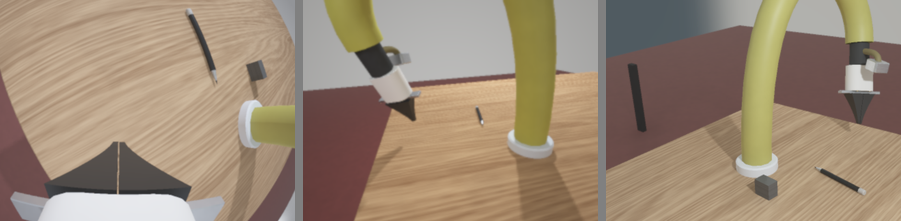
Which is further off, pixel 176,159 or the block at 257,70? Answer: The block at 257,70
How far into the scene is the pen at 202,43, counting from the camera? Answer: 0.220 meters
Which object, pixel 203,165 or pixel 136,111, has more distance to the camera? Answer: Pixel 203,165
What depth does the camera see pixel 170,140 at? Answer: 0.191 meters
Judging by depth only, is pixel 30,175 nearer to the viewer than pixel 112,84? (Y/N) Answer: N
